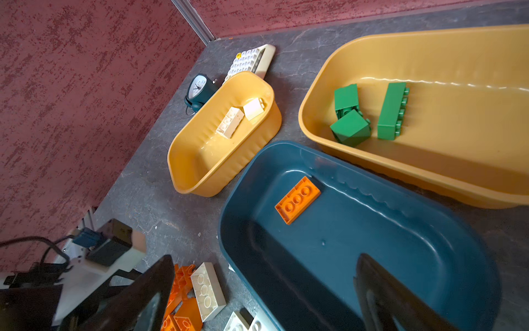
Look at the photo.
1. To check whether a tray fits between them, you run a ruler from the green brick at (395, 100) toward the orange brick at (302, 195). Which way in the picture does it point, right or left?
left
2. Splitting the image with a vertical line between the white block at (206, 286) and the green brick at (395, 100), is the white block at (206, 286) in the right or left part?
left
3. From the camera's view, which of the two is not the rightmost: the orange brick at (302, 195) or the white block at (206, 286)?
the white block
